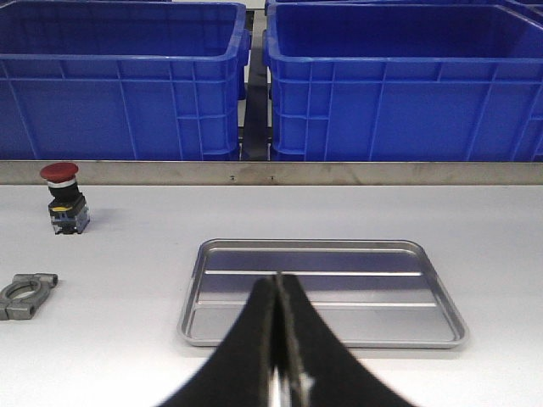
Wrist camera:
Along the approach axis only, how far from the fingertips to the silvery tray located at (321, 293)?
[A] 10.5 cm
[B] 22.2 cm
[B]
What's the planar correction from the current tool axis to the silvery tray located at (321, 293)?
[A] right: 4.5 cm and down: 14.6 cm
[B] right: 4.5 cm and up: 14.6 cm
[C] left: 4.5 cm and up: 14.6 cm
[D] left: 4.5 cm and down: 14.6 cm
[A]
